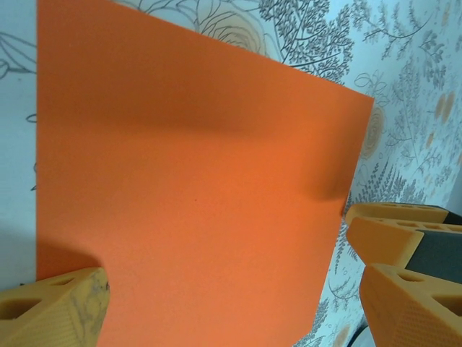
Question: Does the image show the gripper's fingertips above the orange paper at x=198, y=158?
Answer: nope

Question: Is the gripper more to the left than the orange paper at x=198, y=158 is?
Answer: nope

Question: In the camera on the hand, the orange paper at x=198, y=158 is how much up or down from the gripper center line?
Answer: up: 3.1 cm

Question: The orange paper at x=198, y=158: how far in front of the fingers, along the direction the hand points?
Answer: approximately 3.0 cm

